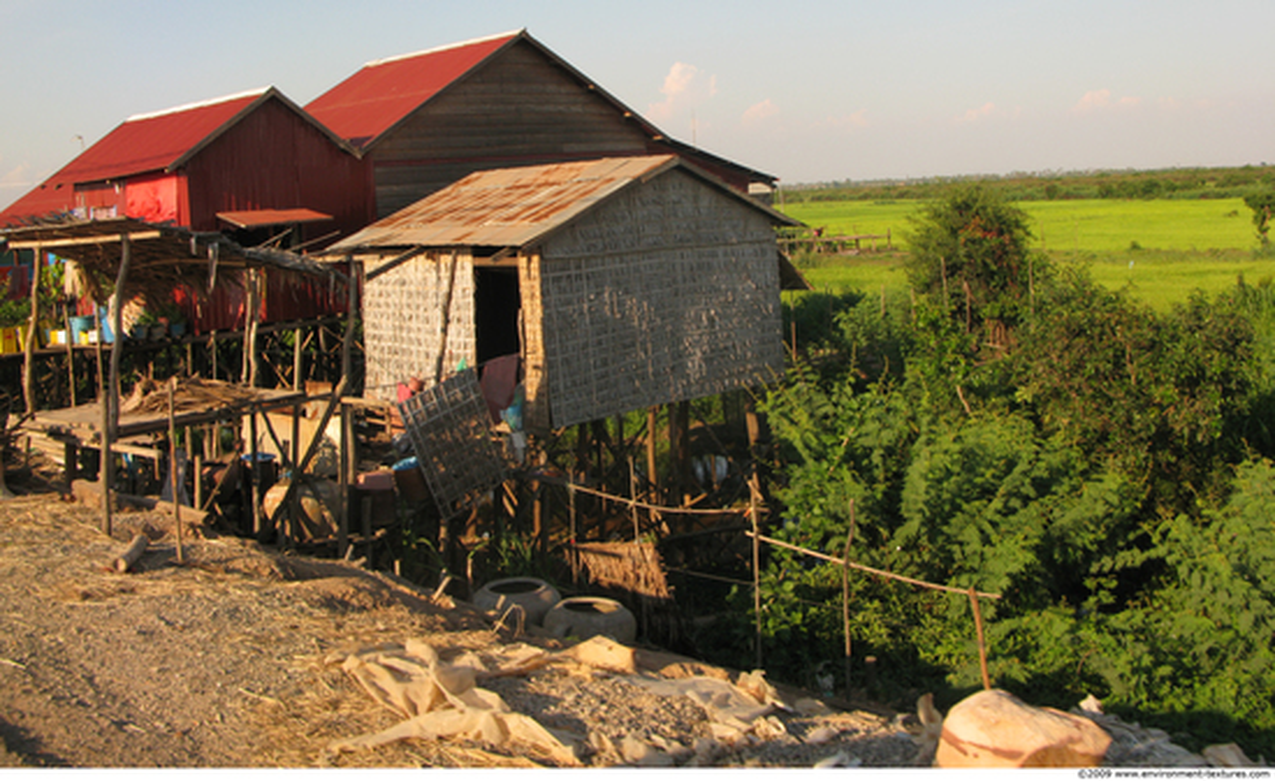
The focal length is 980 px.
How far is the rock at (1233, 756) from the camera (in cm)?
536.5
